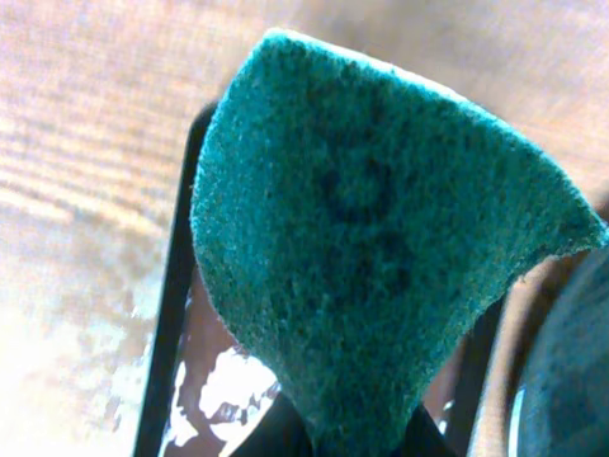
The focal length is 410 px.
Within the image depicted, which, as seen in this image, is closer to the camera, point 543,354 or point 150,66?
point 543,354

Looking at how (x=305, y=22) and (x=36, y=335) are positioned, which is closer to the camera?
(x=305, y=22)

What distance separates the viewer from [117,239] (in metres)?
0.27

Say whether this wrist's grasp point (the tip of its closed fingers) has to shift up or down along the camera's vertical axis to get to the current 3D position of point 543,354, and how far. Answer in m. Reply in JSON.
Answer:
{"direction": "down", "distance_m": 0.046}

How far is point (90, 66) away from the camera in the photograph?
0.27m

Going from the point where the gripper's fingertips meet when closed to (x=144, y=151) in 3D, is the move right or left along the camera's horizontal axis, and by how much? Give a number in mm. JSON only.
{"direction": "left", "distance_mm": 108}

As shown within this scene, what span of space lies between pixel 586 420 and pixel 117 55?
38.3cm

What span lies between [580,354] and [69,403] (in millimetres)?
335

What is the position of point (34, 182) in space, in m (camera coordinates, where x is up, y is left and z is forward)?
(0.029, 0.167, 0.273)

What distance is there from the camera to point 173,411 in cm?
27.2

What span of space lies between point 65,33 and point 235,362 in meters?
0.23

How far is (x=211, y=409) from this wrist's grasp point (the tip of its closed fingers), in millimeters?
206

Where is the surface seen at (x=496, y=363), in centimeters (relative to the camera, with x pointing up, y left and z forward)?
(-8.9, -12.7, 25.9)

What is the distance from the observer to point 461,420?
9.56 inches

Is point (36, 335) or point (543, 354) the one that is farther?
point (36, 335)

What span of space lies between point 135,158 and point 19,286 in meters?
0.11

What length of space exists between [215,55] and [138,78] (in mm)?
49

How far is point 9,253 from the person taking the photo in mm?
277

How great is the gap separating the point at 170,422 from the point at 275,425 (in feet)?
0.80

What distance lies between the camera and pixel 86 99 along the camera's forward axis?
0.880ft

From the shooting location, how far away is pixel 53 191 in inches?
10.75

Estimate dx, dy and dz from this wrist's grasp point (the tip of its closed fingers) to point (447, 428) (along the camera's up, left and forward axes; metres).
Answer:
(-0.094, -0.082, 0.158)

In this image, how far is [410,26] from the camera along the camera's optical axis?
0.824 feet

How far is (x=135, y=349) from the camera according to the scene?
10.87 inches

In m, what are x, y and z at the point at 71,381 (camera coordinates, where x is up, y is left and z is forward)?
(-0.099, 0.149, 0.280)
